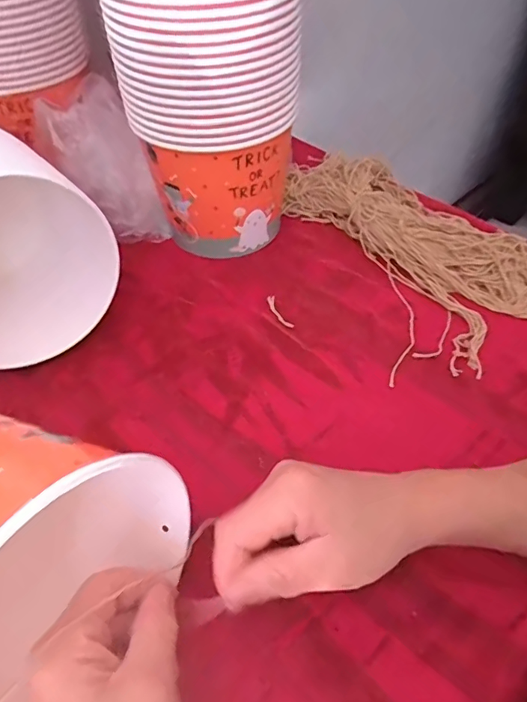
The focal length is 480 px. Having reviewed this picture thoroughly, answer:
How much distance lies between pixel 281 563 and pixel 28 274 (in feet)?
1.316

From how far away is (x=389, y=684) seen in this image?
0.905 ft

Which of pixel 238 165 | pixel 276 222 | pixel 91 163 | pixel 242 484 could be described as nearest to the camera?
pixel 242 484

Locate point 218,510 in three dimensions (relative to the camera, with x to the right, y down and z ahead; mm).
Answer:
(-33, 115, 351)

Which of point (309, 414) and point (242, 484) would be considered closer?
point (242, 484)

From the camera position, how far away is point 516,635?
28.9 cm

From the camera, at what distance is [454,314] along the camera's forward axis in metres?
0.466

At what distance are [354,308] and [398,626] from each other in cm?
27.7

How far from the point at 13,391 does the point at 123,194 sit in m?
0.247

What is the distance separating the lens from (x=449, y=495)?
0.264 metres

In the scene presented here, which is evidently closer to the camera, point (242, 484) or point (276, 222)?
point (242, 484)

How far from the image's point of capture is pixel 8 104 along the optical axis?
0.529 meters

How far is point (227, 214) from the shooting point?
48.8 cm

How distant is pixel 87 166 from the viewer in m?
0.501

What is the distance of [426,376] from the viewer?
42.2 cm

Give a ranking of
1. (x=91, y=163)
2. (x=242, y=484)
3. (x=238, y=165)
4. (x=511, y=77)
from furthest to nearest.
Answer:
1. (x=511, y=77)
2. (x=91, y=163)
3. (x=238, y=165)
4. (x=242, y=484)

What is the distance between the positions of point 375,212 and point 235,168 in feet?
0.559

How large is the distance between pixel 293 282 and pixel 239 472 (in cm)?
21.6

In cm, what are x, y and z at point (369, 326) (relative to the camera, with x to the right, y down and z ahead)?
(10.1, -2.3, 46.1)

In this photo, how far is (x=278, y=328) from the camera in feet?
1.492

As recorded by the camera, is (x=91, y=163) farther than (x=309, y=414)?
Yes

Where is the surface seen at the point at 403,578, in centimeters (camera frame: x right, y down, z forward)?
(9.1, 14.8, 31.5)

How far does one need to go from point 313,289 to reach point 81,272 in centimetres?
24.7
